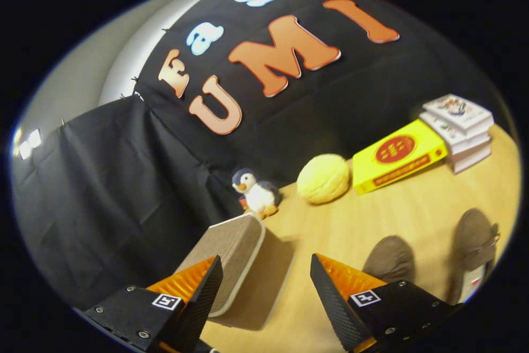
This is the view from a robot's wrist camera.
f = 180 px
**Which is further off, the round pale yellow cushion or the small plush penguin?**
the small plush penguin

**How wide must the gripper open to fit around the round pale yellow cushion? A rough figure will do.**
0.15 m

